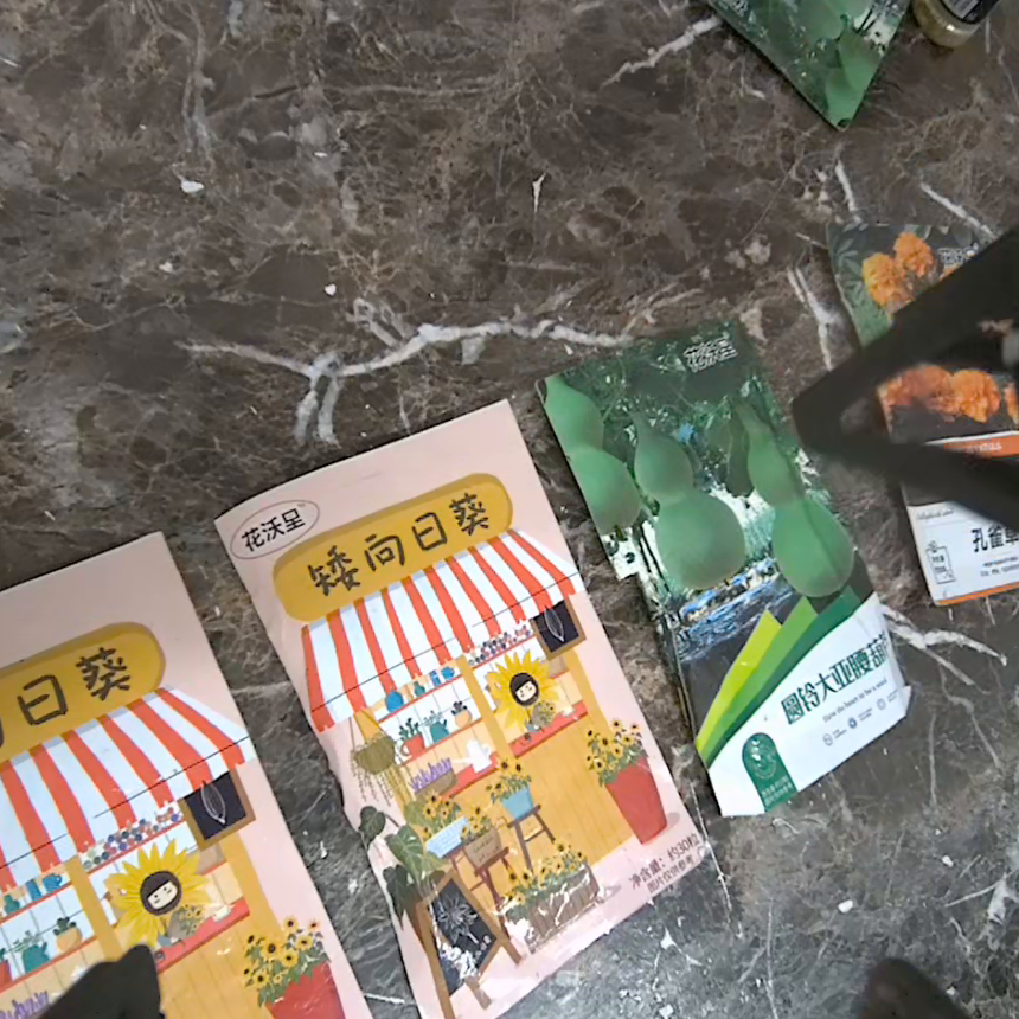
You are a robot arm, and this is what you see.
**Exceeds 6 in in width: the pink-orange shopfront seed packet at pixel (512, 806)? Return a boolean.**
False

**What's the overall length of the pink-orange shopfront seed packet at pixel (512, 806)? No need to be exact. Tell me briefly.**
around 7 in

